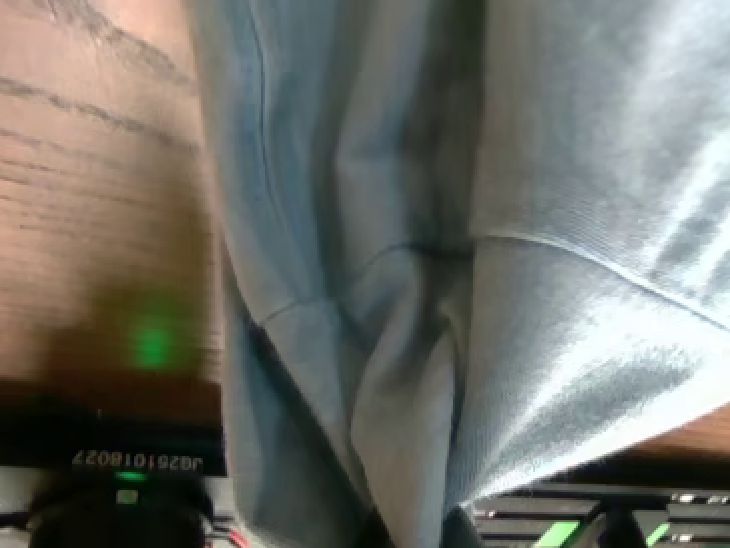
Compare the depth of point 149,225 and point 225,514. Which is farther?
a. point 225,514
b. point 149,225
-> a
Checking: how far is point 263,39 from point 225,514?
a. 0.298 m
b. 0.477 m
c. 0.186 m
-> c
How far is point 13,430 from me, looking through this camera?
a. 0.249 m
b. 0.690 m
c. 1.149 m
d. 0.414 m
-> a
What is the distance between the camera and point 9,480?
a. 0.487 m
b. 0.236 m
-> b
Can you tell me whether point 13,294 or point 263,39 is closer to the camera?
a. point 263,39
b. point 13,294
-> a
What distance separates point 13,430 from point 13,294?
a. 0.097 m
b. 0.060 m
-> b
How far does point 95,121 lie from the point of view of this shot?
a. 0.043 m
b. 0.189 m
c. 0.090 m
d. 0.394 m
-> b
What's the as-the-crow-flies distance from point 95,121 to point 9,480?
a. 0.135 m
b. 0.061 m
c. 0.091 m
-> a
